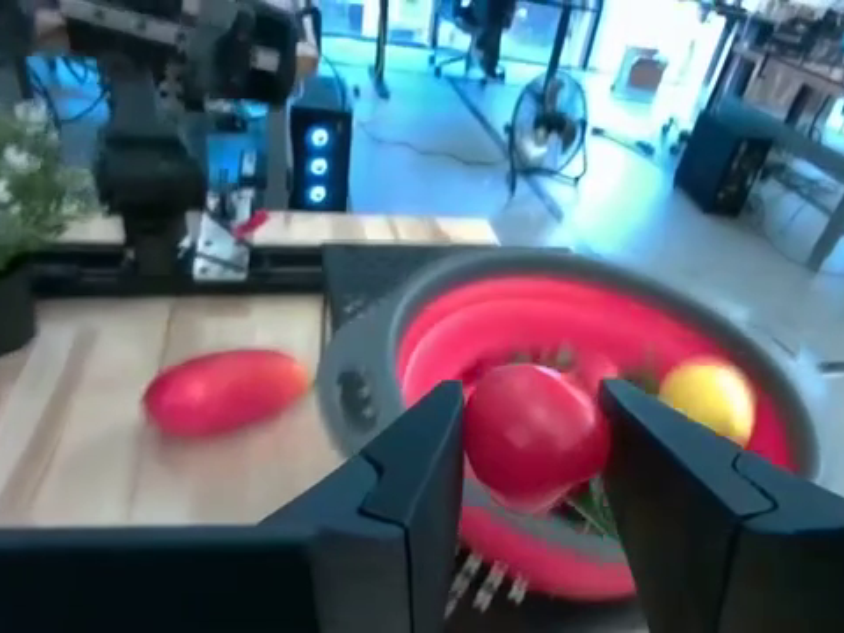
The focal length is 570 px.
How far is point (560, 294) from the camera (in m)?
0.33
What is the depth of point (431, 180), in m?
2.89
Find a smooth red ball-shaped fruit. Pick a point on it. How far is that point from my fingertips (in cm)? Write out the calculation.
Where the fingertips would meet: at (542, 411), depth ≈ 10.9 cm
Smooth red ball-shaped fruit: at (535, 428), depth ≈ 9.3 cm
Forward = object depth - fingertip depth = 9.3 - 10.9 = -1.6 cm
Right of the fingertips ≈ -0.3 cm
Down from the fingertips ≈ 0.0 cm
Straight-line distance = sqrt(forward^2 + right^2 + down^2) = sqrt((-1.6)^2 + (-0.3)^2 + 0.0^2) = 1.6 cm
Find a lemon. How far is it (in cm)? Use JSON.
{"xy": [704, 389], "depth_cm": 26.9}
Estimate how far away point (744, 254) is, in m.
2.91
